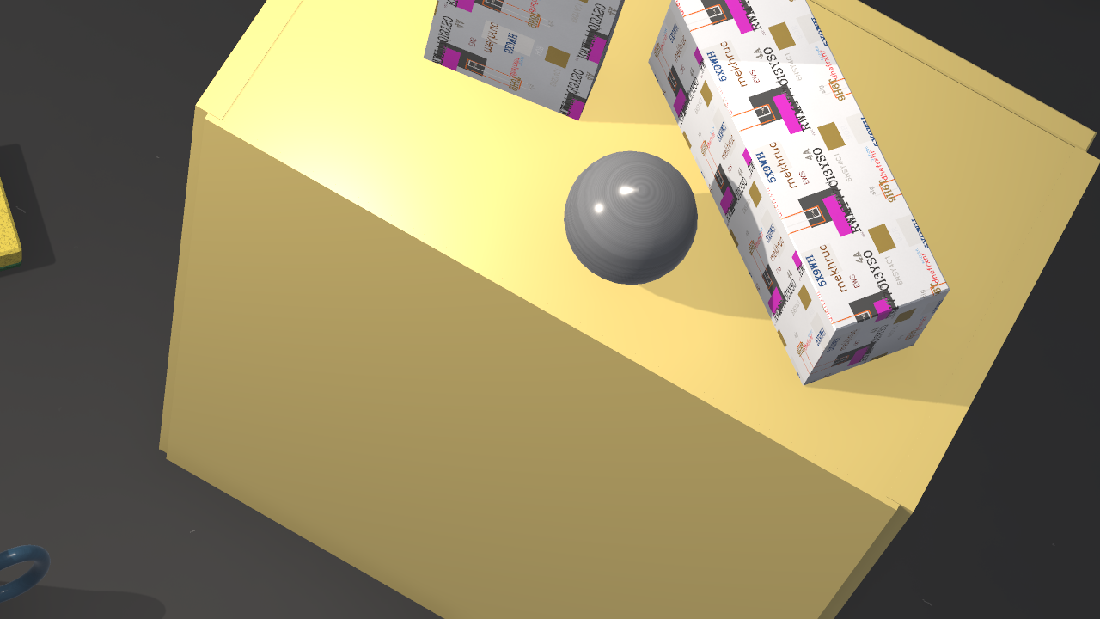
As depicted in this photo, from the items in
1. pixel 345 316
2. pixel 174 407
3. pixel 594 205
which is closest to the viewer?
pixel 594 205

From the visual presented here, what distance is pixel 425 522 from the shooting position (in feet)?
6.617

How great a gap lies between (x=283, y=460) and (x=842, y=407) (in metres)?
0.483

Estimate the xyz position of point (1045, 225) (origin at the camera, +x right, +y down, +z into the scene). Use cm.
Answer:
(25.7, -4.4, 174.1)

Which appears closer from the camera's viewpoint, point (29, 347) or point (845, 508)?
point (845, 508)

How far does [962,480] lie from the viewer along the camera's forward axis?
2234 millimetres

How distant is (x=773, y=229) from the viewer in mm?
1651

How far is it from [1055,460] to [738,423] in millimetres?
623

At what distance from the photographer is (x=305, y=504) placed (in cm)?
209.8

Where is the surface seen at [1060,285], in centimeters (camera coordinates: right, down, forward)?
(35.0, -1.6, 229.9)

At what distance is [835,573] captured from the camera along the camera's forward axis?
1.771 metres

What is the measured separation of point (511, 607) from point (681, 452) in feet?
1.158

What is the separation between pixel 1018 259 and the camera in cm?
173.1

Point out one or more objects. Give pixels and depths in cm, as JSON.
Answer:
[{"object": "ball", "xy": [631, 217], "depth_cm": 163.8}]

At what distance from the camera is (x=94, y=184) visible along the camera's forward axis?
2225mm

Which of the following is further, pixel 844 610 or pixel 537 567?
pixel 844 610

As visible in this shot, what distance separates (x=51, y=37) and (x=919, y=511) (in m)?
0.663

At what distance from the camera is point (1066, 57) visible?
2369 millimetres
